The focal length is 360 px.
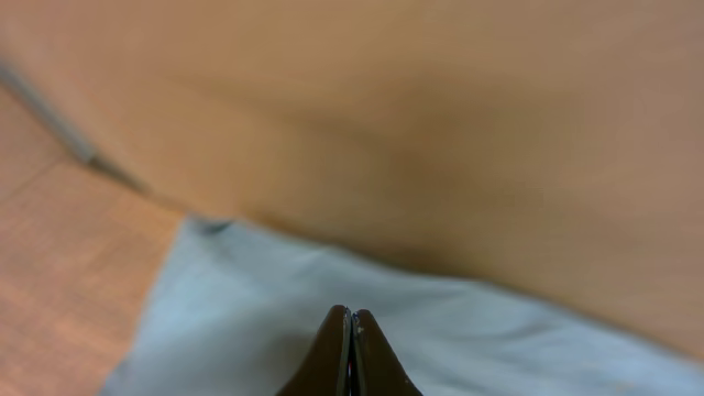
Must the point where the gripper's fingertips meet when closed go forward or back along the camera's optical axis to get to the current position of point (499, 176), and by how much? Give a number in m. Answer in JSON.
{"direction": "forward", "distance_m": 0.035}

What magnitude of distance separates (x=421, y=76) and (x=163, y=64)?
4.84 inches

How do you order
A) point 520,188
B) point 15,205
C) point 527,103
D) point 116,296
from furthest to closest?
point 15,205
point 116,296
point 520,188
point 527,103

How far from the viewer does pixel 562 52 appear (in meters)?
0.090

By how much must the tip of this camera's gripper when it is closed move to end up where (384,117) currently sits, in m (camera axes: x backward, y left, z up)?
(-0.035, -0.012, 0.064)

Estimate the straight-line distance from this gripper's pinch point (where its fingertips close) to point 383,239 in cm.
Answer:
10.5

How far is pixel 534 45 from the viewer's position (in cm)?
9.1

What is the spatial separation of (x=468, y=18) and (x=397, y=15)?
19mm

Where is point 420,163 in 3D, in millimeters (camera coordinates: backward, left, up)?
(-140, -26, 14)

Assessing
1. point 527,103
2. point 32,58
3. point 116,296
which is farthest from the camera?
point 116,296

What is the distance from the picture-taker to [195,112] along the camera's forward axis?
0.182m

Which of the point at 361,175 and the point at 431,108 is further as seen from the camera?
the point at 361,175

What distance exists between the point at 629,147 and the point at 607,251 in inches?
2.04

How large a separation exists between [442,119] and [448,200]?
0.137 feet

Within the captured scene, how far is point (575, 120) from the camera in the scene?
102mm

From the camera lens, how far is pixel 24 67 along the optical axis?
0.234m

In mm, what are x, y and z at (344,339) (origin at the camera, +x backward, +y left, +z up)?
(-74, 2, -29)

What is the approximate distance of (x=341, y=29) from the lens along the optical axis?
0.362ft

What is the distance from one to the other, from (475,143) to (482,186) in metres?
0.021

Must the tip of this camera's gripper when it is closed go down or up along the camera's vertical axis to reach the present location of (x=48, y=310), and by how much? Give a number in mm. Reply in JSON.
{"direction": "down", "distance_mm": 49}

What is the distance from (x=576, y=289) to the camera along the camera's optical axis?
0.161m

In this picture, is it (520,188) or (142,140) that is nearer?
(520,188)

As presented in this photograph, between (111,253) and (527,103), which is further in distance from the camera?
(111,253)

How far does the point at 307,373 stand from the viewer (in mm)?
60

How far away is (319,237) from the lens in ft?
0.755

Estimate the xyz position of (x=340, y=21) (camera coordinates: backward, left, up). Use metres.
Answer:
(-0.108, 0.004, 0.054)

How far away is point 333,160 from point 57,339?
9.70 inches
